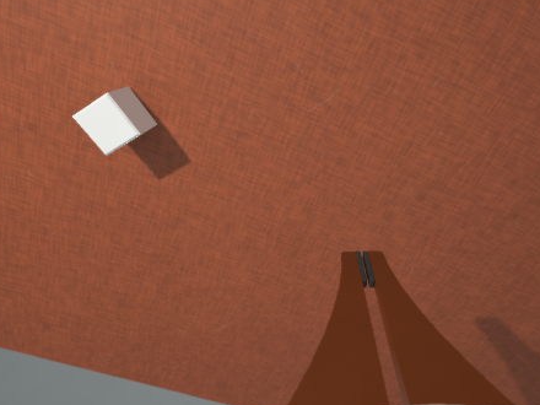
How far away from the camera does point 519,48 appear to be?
210mm

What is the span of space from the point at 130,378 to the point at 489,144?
0.414 metres

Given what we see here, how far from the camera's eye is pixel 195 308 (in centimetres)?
33.8

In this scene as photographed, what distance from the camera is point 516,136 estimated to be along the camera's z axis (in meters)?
0.234

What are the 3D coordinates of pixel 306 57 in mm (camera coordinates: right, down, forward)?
(25, -96, 230)

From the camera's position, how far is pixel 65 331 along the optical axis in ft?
1.203

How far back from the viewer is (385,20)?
21.5cm

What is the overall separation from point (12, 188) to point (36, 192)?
0.056ft

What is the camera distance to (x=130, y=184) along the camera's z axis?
0.942 ft

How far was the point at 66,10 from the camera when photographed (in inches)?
9.36

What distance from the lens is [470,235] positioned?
27.3 centimetres

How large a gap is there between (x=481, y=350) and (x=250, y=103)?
0.328 metres

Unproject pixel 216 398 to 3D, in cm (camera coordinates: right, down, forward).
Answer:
(-5.7, 21.9, 39.4)

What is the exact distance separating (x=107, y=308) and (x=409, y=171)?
0.300 metres
